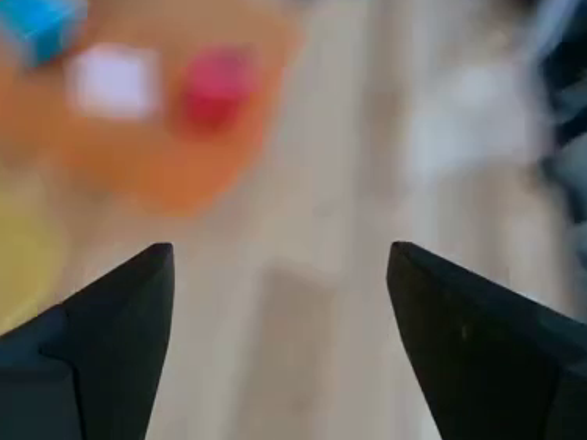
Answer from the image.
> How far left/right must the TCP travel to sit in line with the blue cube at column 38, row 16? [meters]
0.119 m left
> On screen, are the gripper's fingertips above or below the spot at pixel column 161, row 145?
below
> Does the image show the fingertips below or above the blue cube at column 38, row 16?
below
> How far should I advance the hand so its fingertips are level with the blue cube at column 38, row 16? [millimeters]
approximately 184 mm
